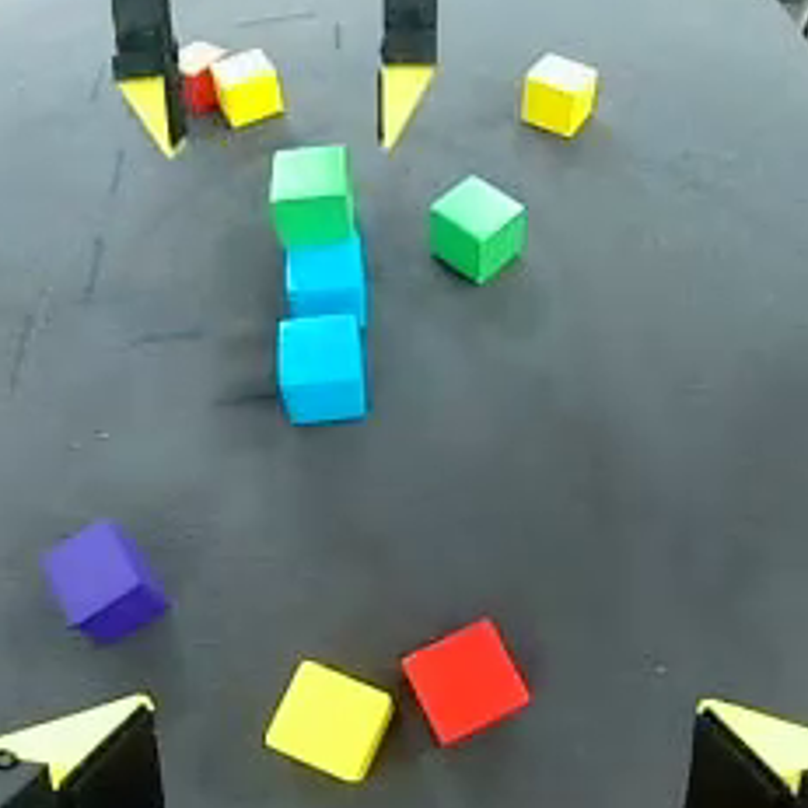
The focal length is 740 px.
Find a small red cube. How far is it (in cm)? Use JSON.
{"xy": [470, 687], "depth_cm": 21.7}
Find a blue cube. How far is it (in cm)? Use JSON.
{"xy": [323, 348], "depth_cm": 27.5}
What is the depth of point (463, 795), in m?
0.23
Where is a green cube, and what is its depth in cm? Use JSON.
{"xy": [477, 225], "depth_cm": 30.1}
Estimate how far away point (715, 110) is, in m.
0.39
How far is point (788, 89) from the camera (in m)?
0.40
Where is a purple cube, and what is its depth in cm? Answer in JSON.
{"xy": [103, 585], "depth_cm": 23.3}
